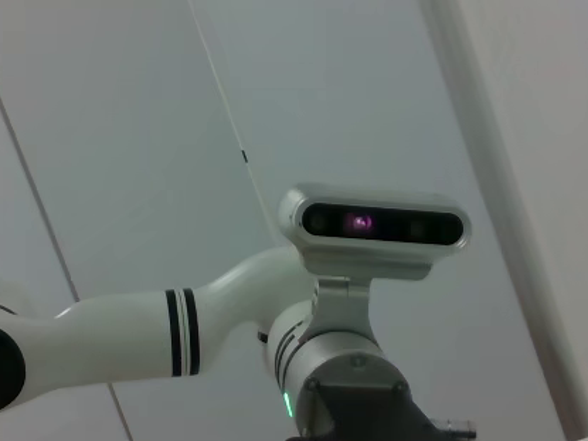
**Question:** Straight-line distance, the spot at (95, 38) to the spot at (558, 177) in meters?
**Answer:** 0.77 m

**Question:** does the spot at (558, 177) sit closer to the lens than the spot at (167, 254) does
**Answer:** yes

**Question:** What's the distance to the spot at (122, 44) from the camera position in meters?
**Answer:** 1.42 m

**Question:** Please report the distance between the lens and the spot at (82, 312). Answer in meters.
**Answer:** 0.62 m

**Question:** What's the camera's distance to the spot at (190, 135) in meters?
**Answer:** 1.42 m

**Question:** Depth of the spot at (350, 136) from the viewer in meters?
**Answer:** 1.36 m

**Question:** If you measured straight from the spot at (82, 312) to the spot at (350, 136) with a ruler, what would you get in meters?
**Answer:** 0.80 m

